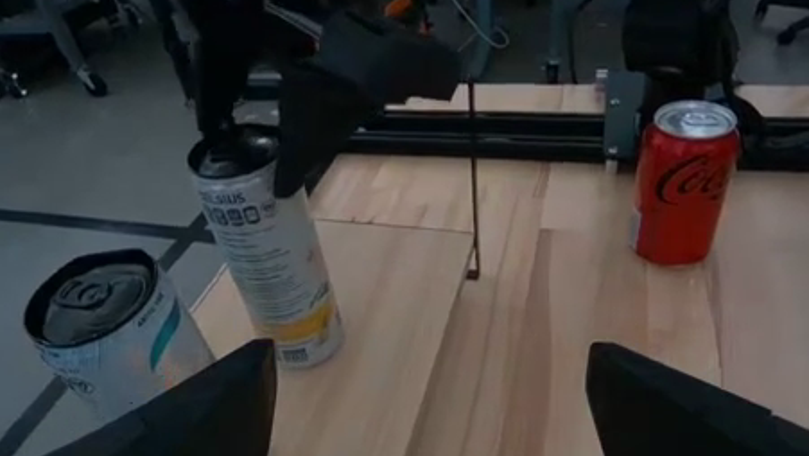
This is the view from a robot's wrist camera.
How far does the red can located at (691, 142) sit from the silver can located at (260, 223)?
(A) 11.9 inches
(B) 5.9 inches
(A) 11.9 inches
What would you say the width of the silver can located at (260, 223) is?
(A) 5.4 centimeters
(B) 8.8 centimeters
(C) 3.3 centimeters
(A) 5.4 centimeters
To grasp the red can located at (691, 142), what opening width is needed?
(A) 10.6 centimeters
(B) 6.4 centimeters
(B) 6.4 centimeters
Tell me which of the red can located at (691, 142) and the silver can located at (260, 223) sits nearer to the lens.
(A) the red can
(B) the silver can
(B) the silver can
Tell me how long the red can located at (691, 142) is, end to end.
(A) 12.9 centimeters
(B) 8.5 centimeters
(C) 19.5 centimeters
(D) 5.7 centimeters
(A) 12.9 centimeters
